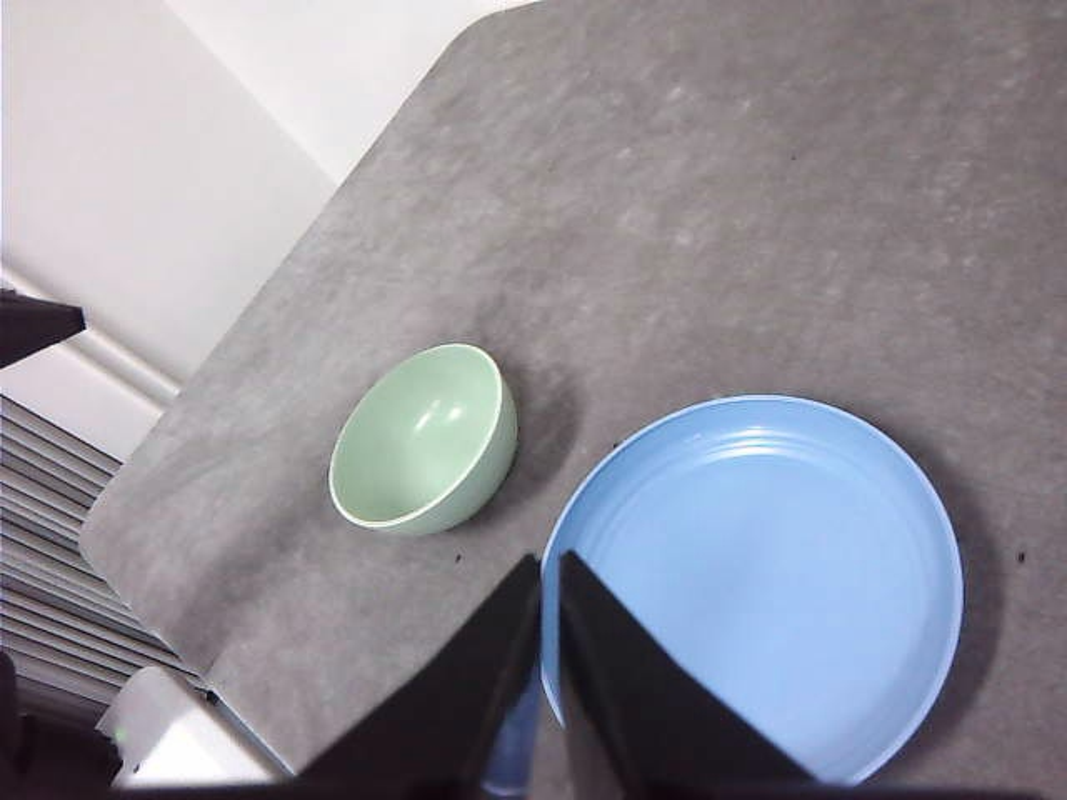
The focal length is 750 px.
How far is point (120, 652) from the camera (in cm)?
146.6
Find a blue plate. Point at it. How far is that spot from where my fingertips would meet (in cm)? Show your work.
Where the fingertips would meet: pixel (552, 578), depth ≈ 12.3 cm
Blue plate: pixel (769, 534), depth ≈ 37.3 cm
Ahead = object depth - fingertip depth = 37.3 - 12.3 = 25.0 cm
Right of the fingertips ≈ 10.9 cm
Down from the fingertips ≈ 3.8 cm
Total distance = sqrt(ahead^2 + right^2 + down^2) = sqrt(25.0^2 + 10.9^2 + 3.8^2) = 27.5 cm
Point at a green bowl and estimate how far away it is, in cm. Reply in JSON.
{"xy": [424, 450], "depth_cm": 54.4}
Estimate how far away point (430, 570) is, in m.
0.474
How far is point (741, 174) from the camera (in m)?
0.537
